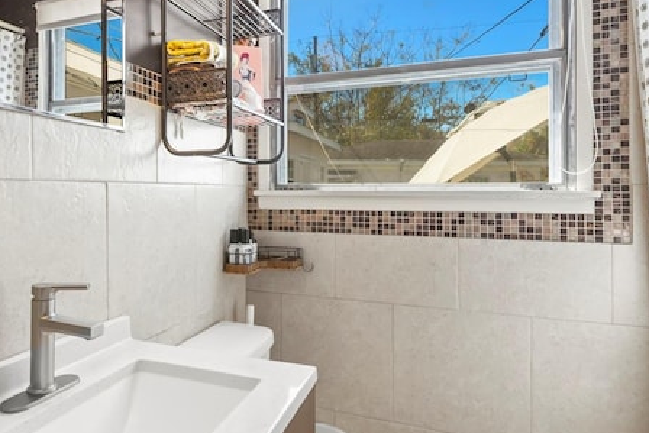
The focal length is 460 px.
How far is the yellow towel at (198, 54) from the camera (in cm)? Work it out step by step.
Edges: (165, 52), (225, 52)
True span ≈ 16.9 cm
Apparent span = 225 - 165 = 60 px
Depth = focal length · true span / apparent span = 460 · 16.9 / 60 = 129.6 cm
